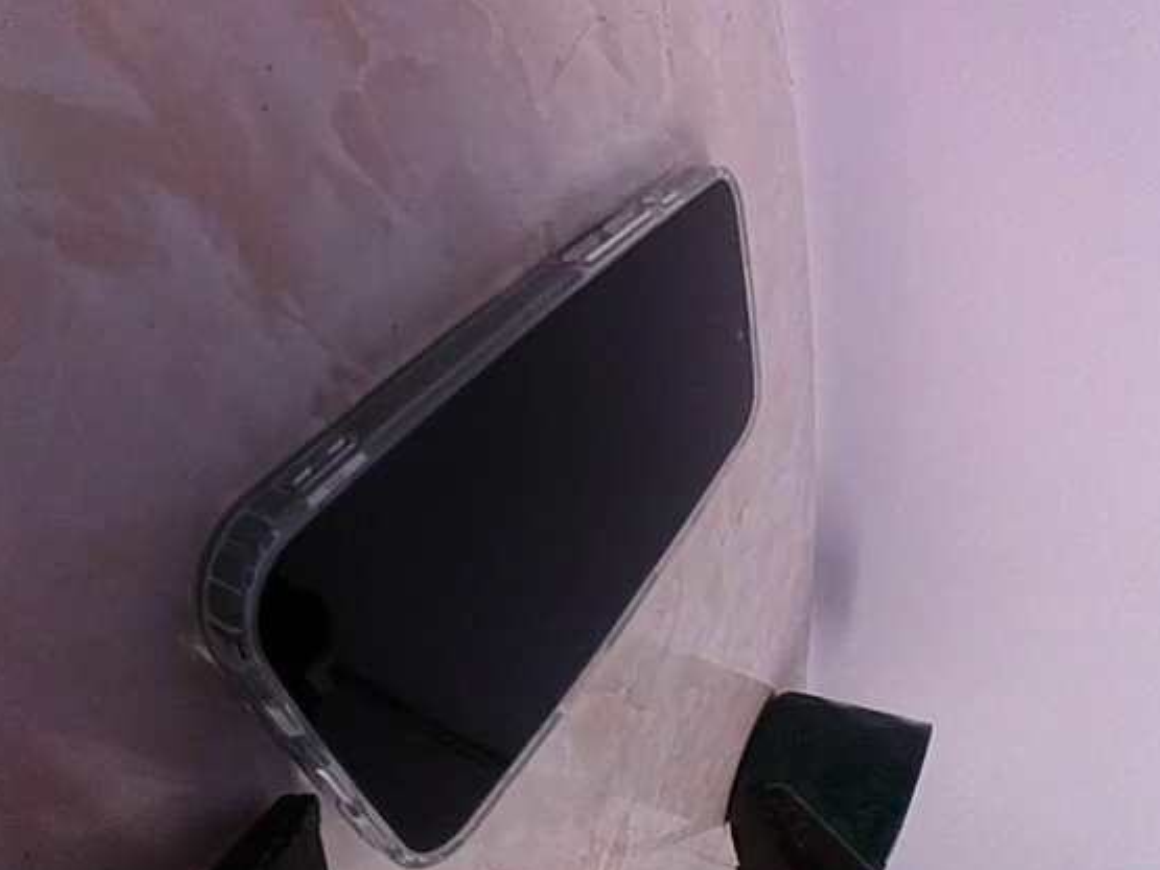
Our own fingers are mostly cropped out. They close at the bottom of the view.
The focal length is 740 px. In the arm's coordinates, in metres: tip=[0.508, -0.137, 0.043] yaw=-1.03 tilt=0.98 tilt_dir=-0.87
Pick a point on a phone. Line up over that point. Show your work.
Phone: pixel (412, 592)
Where the gripper would land: (415, 771)
Gap right in the image ≈ 0.003 m
Gap up in the image ≈ 0.030 m
Image right, in the arm's axes = (cos(yaw), sin(yaw)) = (cos(-1.03), sin(-1.03)) = (0.515, -0.857)
Image up, in the arm's axes = (-sin(yaw), cos(yaw)) = (0.857, 0.515)
Move = gap right * image right + gap up * image up = 0.003 * (0.515, -0.857) + 0.030 * (0.857, 0.515) = (0.027, 0.013) m
Target = tip + move = (0.508, -0.137) + (0.027, 0.013) = (0.535, -0.124) m
Distance to move = sqrt(0.027^2 + 0.013^2) = 0.030 m
Lined up before the move (within 0.02 m)? 0.030 >= 0.02, so no
